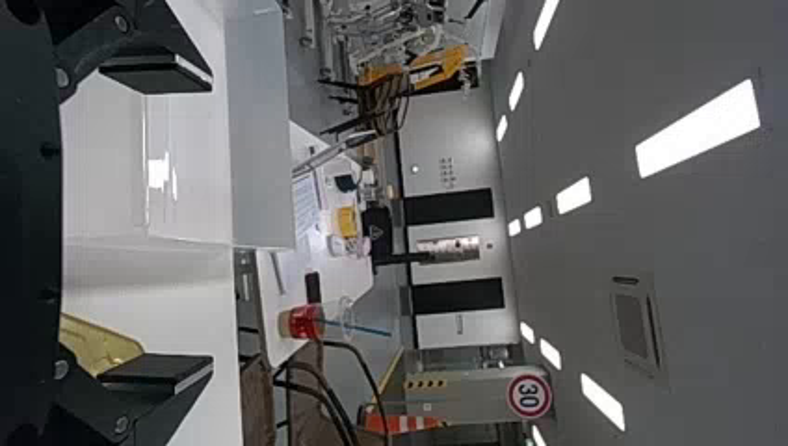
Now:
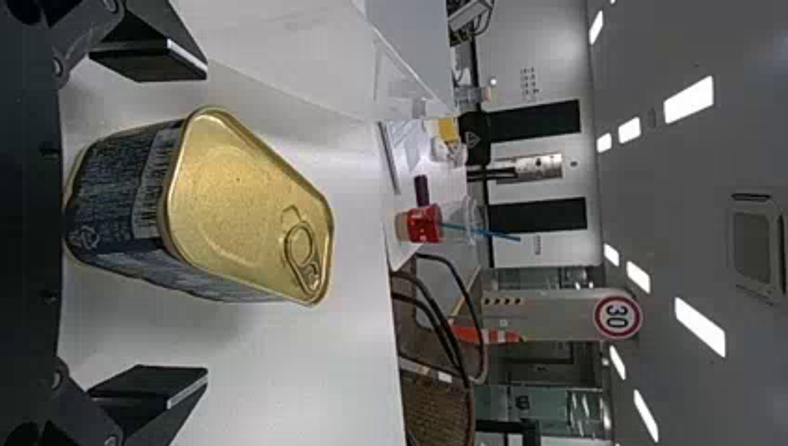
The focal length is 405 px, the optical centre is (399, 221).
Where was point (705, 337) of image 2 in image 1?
[607, 411]
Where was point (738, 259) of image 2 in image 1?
[624, 336]
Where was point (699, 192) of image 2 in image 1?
[590, 275]
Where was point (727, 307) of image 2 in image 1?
[621, 381]
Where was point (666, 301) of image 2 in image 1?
[574, 377]
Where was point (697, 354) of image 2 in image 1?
[603, 428]
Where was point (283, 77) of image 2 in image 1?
[125, 247]
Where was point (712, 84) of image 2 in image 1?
[589, 183]
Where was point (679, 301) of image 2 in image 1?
[584, 377]
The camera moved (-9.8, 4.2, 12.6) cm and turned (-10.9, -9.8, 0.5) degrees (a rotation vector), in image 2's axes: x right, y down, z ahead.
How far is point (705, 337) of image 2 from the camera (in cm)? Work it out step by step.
Match in image 1: (607, 411)
Lens distortion: small
With the camera's turn undone = (607, 411) rotated by (10.9, 9.8, -0.5) degrees = (686, 336)
Disparity in x = 686 - 705 = -19 px
Pixels from centre = 686 - 399 = 287 px
Depth = (focal length × move right - pixels from centre × move ahead) / disparity = (405 × (-9.8) - 287 × 12.6) / (-19) = (-3969 - 3616.2) / (-19) = -7585.2 / (-19) = 399.2 cm
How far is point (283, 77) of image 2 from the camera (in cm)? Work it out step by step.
Match in image 1: (125, 247)
Lens distortion: small
With the camera's turn undone = (125, 247) rotated by (10.9, 9.8, -0.5) degrees = (215, 173)
Disparity in y = 173 - 77 = 96 px
Pixels from centre = 173 - 221 = -48 px
Depth = (focal length × move down - pixels from centre × move ahead) / disparity = (405 × 4.2 - (-48) × 12.6) / 96 = (1701 - (-604.8)) / 96 = 2305.8 / 96 = 24.0 cm
